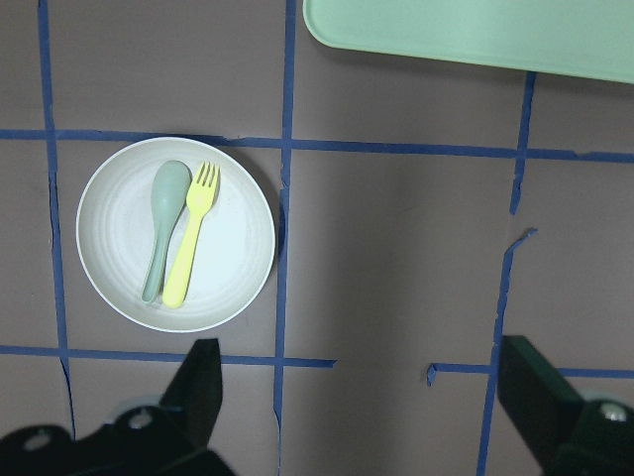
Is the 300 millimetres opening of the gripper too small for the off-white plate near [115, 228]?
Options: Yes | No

No

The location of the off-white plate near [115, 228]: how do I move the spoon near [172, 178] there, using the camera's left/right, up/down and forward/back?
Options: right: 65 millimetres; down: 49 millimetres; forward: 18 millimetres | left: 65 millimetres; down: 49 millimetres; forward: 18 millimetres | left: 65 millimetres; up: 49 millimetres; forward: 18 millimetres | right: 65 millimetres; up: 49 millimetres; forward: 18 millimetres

left: 65 millimetres; down: 49 millimetres; forward: 18 millimetres

